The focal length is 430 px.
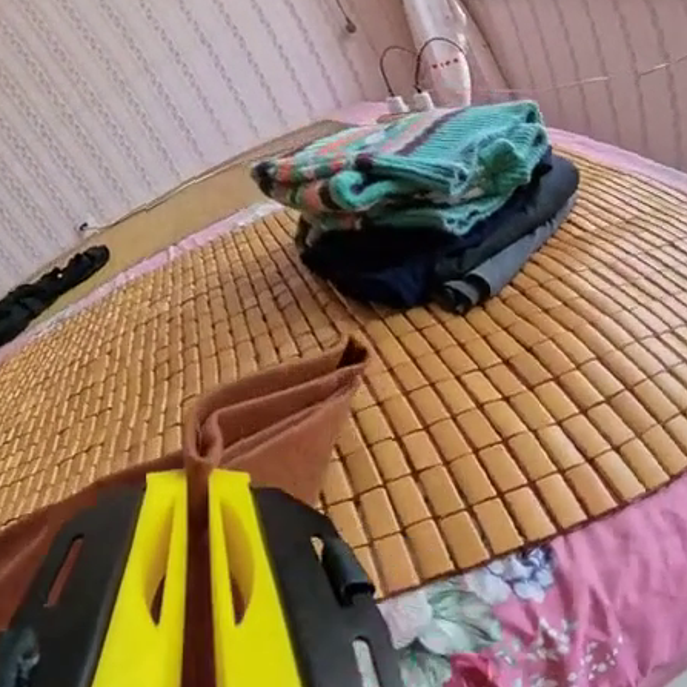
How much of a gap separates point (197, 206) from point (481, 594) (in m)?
1.343

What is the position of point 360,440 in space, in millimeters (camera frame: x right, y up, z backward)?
(16, -80, -366)

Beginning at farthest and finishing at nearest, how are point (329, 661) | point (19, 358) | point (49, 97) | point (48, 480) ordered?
1. point (49, 97)
2. point (19, 358)
3. point (48, 480)
4. point (329, 661)

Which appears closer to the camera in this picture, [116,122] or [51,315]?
[51,315]

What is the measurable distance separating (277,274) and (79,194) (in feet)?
5.272

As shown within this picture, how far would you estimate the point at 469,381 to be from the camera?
39.4cm

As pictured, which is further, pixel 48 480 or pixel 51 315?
pixel 51 315

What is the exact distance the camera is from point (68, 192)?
171.0 centimetres

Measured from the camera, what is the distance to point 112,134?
1.685m

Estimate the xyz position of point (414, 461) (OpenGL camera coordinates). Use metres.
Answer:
(0.058, -0.089, -0.337)

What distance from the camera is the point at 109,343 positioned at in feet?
2.325

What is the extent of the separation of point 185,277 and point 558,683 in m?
0.846

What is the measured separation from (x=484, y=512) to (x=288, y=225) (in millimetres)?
709

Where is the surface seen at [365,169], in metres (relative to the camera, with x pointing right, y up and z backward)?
(0.033, 0.196, -0.493)

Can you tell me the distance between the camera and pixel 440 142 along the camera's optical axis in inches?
20.96

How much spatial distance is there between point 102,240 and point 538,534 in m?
1.758

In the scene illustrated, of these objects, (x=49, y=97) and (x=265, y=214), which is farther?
(x=49, y=97)

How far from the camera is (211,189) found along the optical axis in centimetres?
146.4

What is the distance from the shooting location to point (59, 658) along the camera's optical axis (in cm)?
4.4

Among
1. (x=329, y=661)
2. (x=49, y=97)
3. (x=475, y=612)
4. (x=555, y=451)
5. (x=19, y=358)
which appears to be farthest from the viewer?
(x=49, y=97)

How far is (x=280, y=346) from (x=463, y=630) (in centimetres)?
37.8

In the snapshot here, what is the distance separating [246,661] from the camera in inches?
2.19

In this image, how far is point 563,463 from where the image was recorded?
30.5 centimetres
